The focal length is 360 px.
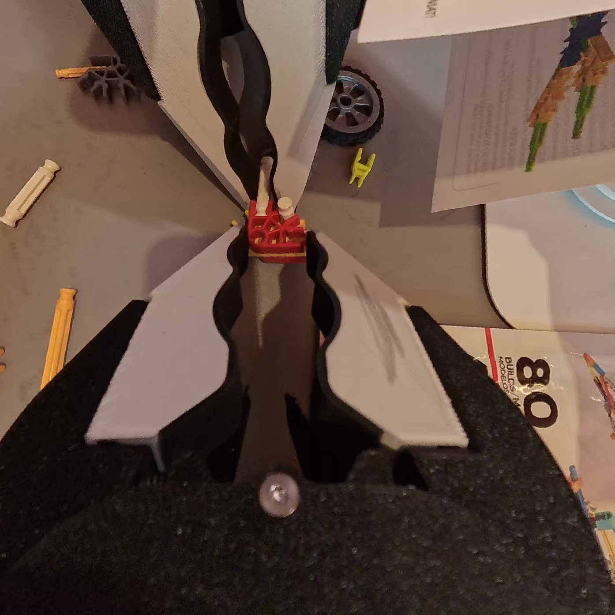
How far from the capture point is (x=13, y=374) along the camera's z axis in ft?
0.444

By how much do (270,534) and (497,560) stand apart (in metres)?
0.029

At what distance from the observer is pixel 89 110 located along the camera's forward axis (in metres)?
0.152

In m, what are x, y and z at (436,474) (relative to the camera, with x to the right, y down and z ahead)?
(0.020, 0.026, 0.063)

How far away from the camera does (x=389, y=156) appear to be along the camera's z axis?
0.188m

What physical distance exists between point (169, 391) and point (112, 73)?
16.8 centimetres

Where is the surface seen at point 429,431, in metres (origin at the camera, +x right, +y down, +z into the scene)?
(0.021, 0.021, 0.069)

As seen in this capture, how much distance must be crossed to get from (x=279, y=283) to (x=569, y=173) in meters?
0.111

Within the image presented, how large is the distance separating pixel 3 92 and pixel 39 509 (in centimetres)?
18.7

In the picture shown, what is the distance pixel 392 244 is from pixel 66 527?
0.541ft

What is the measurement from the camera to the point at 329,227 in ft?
0.573

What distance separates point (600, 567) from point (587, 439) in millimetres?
161

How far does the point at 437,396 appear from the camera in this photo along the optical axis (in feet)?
0.246

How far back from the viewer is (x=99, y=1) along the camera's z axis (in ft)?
0.310

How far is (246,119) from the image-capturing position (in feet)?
0.560

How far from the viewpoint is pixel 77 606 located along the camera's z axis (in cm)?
4.4

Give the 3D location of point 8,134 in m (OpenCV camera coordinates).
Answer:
(-0.136, -0.079, 0.142)

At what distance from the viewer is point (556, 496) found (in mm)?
62
